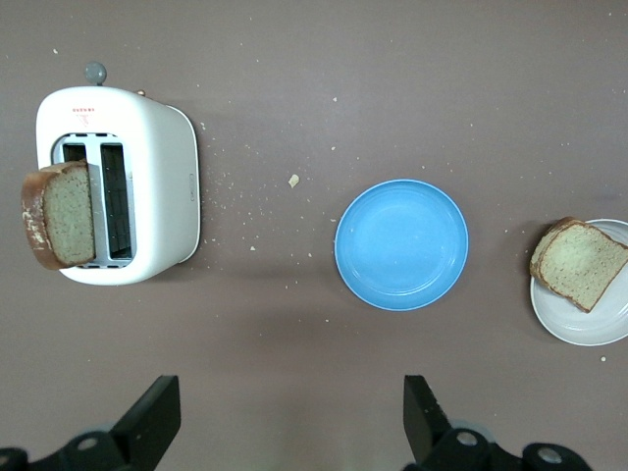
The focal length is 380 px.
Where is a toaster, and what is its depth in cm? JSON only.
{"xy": [135, 141], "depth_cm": 40.8}
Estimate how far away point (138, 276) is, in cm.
43.4
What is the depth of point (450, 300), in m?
0.600
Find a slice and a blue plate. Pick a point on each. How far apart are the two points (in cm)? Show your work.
Slice: pixel (55, 191), depth ≈ 36.4 cm
Blue plate: pixel (402, 235), depth ≈ 57.8 cm
Gap in the image plane ≈ 38.5 cm
Depth gap = 57.8 − 36.4 = 21.4 cm
Total distance = √(gap in the image plane² + depth gap²) = √(38.5² + 21.4²) = 44.0 cm
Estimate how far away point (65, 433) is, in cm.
64.2
